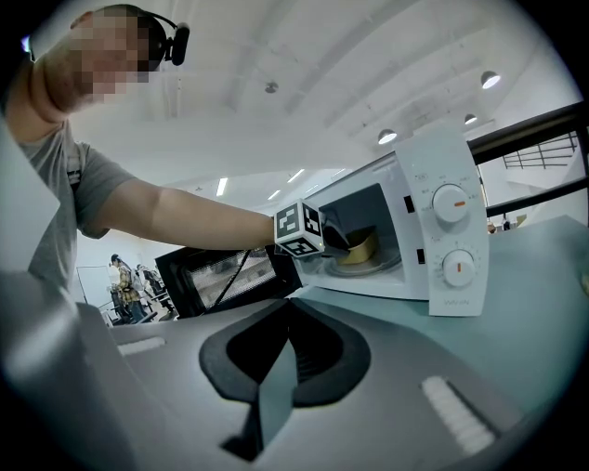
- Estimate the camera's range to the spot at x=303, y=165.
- Roughly 3.094 m from the viewpoint.
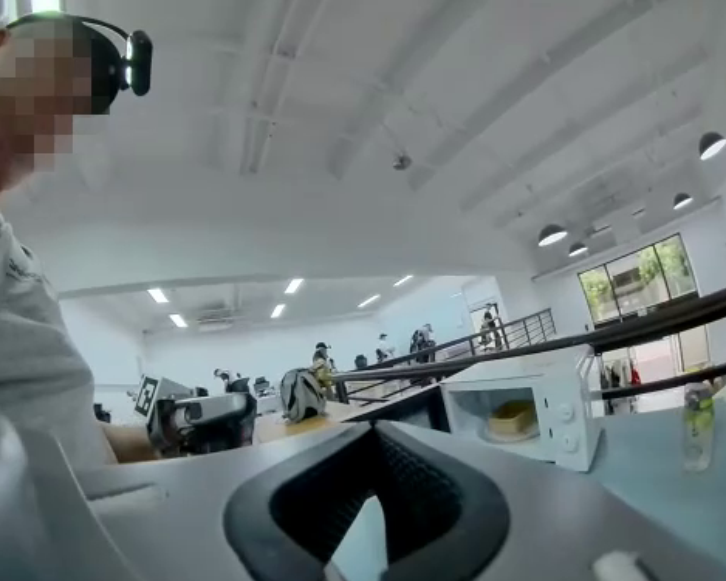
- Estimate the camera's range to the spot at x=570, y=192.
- Roughly 3.861 m from the viewpoint.
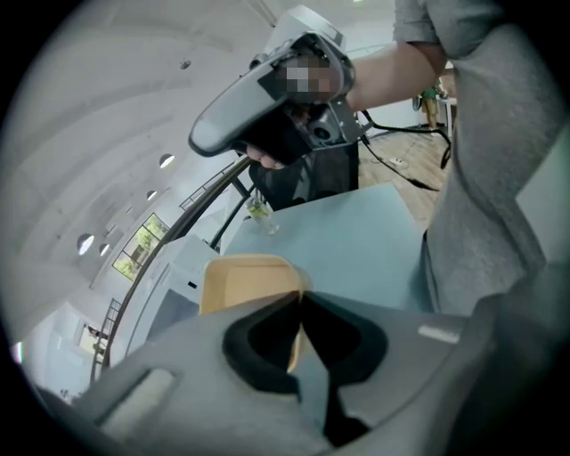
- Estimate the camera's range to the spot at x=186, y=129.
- Roughly 3.030 m from the viewpoint.
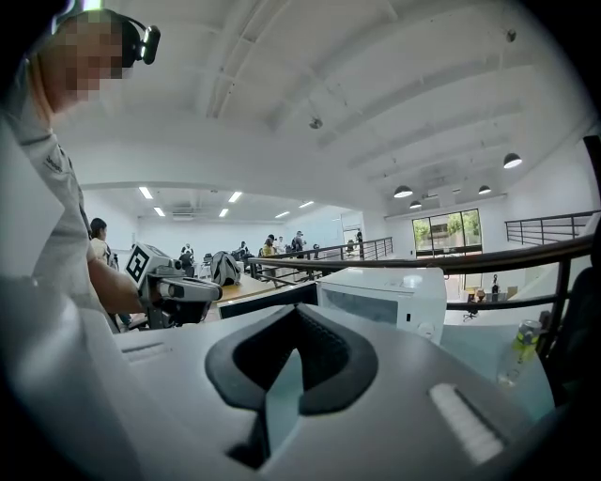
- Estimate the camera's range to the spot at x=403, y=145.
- Roughly 2.862 m from the viewpoint.
